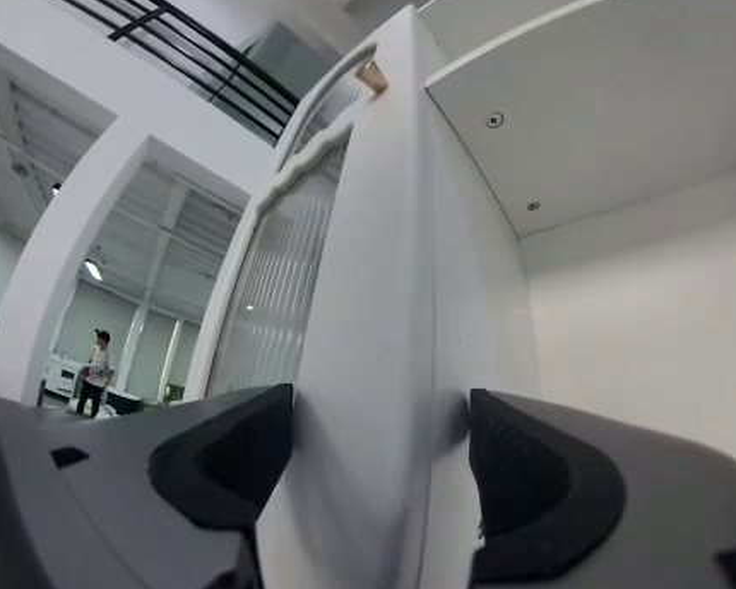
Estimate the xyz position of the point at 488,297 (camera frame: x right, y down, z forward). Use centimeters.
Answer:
(6.4, 0.2, 13.0)

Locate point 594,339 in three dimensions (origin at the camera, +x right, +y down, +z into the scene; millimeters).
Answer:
(234, 54, 217)

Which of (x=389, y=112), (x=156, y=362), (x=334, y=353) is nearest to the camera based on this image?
(x=334, y=353)

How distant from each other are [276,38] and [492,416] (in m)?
4.50

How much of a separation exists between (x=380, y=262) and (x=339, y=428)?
0.202 feet

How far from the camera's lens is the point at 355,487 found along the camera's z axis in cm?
7.4

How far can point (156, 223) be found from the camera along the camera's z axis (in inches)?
81.10

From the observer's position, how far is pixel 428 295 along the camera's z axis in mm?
94

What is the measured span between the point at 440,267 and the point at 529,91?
0.18m

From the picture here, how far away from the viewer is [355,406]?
0.09 metres

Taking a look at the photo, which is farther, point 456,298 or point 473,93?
point 473,93

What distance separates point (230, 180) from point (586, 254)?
1699 mm

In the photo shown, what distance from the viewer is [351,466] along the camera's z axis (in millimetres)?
77

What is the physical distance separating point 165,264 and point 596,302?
13.232 feet

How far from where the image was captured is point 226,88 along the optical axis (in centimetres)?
166.7

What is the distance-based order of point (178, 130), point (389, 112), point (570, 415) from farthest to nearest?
point (178, 130) → point (389, 112) → point (570, 415)

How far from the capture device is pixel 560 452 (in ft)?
0.15

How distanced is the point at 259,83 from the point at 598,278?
2.80 m

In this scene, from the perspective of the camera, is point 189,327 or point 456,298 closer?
point 456,298

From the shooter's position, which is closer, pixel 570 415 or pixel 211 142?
pixel 570 415

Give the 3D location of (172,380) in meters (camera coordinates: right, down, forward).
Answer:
(-4.505, 2.097, 5.149)

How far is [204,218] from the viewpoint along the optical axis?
2.06 metres

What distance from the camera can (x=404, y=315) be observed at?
3.38 inches
